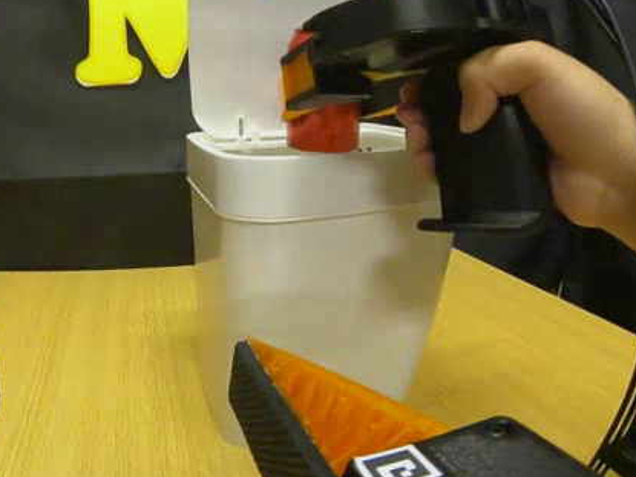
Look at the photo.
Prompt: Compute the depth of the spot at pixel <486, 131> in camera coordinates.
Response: Close to 23.6 centimetres.

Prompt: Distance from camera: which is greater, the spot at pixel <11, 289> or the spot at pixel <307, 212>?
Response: The spot at pixel <11, 289>.

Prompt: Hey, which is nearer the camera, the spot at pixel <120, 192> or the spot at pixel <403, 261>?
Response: The spot at pixel <403, 261>, by the look of it.

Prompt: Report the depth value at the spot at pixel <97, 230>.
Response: 72.6 centimetres.

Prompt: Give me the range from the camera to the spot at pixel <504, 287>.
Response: Estimated at 73.6 centimetres.

